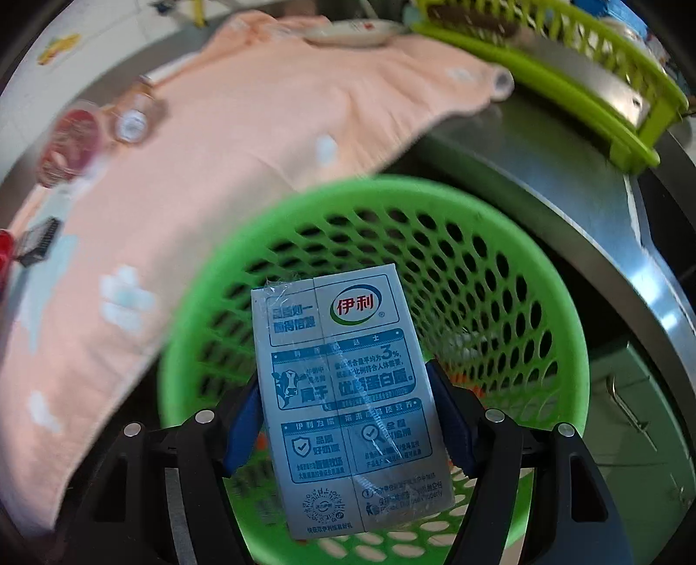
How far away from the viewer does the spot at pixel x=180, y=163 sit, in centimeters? 15.7cm
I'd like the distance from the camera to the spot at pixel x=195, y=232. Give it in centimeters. 14.4cm
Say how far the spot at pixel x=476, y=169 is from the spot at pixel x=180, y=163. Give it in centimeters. 22.5cm
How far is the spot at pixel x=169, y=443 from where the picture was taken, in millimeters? 61mm
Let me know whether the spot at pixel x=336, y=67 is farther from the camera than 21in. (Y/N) N
